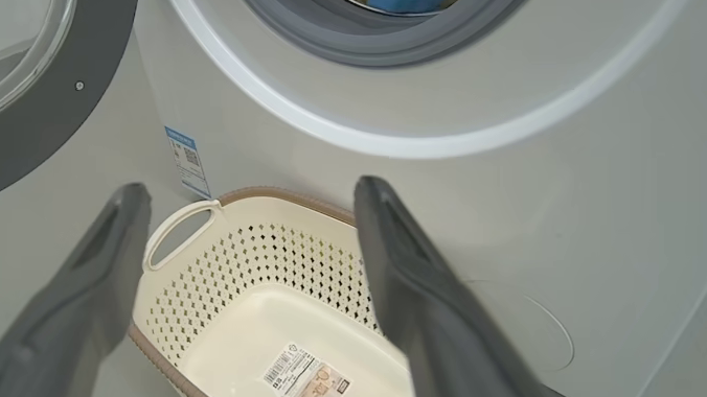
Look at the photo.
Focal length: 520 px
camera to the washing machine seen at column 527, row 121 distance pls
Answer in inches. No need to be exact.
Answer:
15 inches
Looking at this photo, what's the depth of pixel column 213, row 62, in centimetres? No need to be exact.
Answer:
51 centimetres
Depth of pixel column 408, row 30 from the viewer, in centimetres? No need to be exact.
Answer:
39 centimetres
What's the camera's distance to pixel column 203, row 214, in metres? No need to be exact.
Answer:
0.64 metres
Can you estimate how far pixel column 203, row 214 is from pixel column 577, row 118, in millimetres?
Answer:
443 millimetres
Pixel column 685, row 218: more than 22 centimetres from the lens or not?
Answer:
yes
